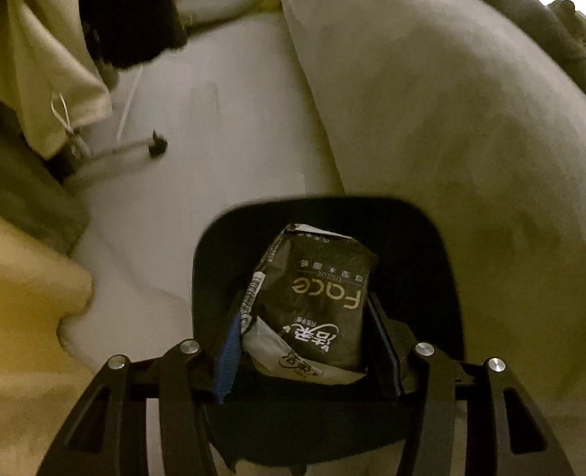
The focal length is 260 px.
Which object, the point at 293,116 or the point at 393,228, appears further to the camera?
the point at 293,116

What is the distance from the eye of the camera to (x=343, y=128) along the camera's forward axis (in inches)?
15.73

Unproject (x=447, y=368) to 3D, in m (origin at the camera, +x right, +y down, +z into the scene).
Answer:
(0.046, 0.040, 0.062)

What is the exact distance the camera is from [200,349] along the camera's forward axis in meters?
0.07

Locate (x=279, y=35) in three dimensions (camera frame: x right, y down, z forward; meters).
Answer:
(-0.063, -0.757, 0.761)

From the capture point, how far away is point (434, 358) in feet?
0.22

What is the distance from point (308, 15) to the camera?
476 mm

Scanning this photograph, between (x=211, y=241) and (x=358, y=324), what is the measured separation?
0.455 ft

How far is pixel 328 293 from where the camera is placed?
0.11 meters

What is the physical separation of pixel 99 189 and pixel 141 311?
0.33m

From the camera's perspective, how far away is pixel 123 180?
516mm

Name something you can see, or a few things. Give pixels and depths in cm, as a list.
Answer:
- crumpled black tissue packet (316,294): 10.8 cm
- black bin (418,255): 21.6 cm

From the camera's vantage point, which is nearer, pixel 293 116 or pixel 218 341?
pixel 218 341

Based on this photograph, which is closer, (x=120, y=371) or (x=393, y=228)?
(x=120, y=371)

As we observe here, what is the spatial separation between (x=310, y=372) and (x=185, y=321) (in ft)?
1.36

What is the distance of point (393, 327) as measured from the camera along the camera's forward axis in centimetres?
8.8

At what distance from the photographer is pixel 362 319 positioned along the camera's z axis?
0.331ft

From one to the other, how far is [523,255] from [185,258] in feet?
1.66
